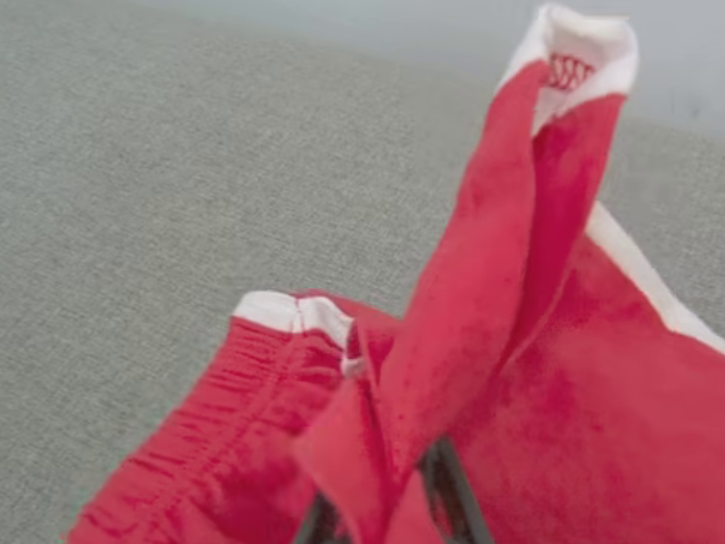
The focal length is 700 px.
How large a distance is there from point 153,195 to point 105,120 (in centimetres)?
6.2

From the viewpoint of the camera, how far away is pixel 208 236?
0.251m

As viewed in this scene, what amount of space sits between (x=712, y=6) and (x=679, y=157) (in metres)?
0.190

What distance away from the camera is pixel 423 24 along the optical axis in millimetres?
512

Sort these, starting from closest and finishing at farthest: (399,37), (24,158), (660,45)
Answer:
(24,158) < (660,45) < (399,37)

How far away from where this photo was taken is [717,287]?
0.694 feet

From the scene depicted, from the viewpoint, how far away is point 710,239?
228mm

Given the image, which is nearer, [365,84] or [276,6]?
[365,84]

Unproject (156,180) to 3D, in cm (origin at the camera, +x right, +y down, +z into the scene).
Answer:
(-7.8, -3.4, 27.8)

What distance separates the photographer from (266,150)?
0.284m

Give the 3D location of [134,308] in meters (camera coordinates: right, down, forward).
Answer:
(-0.074, 0.012, 0.231)

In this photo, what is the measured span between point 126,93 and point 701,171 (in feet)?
0.793

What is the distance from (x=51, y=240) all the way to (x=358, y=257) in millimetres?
114

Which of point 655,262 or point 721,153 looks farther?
point 721,153

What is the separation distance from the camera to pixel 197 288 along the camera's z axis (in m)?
0.234

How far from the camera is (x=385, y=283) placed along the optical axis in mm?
225

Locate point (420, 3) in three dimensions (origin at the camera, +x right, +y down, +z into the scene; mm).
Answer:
(40, -179, 503)

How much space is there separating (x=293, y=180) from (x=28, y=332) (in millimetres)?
106

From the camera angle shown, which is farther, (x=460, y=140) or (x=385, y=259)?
(x=460, y=140)

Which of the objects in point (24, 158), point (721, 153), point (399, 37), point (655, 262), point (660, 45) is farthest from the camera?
point (399, 37)

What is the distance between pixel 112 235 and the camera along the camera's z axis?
10.17 inches

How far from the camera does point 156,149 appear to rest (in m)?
0.293

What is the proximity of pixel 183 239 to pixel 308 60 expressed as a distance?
12.6 cm
